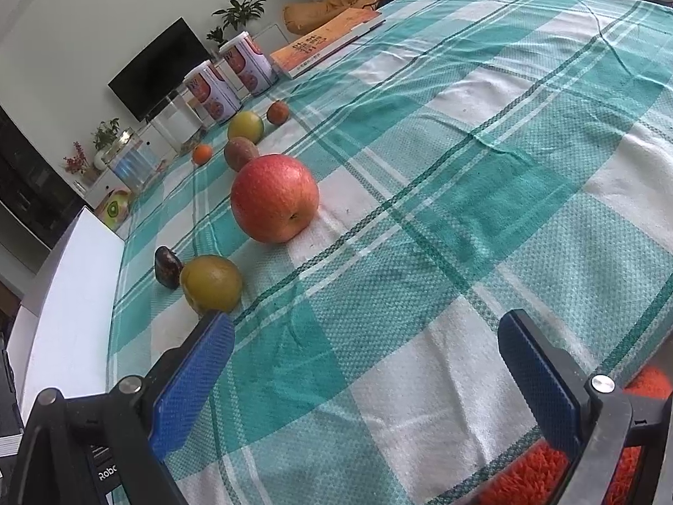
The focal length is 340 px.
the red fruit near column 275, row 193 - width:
2.6 inches.
